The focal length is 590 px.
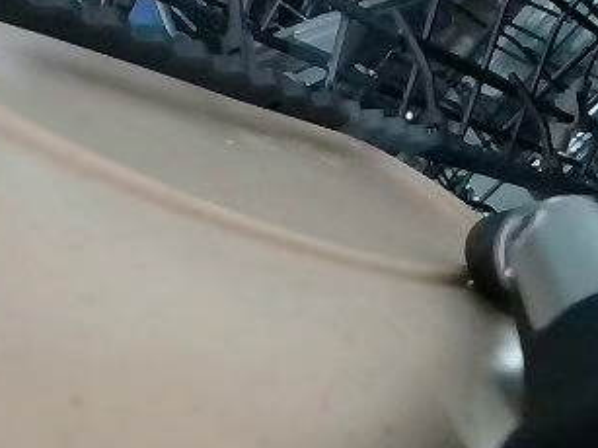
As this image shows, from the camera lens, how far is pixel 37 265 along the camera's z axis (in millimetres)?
64

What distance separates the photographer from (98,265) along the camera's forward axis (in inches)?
2.62

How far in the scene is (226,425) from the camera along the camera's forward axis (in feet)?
0.197

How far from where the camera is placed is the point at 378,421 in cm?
6.6

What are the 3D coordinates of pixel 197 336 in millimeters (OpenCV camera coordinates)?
(-11, 12, 65)

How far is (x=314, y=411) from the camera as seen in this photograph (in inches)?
2.51

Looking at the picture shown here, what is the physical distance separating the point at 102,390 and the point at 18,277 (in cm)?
1.5

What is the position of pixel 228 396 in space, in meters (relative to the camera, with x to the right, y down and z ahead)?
(-0.007, 0.018, 0.062)

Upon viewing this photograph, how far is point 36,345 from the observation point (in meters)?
0.059

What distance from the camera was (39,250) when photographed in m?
0.066

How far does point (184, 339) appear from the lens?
0.064m
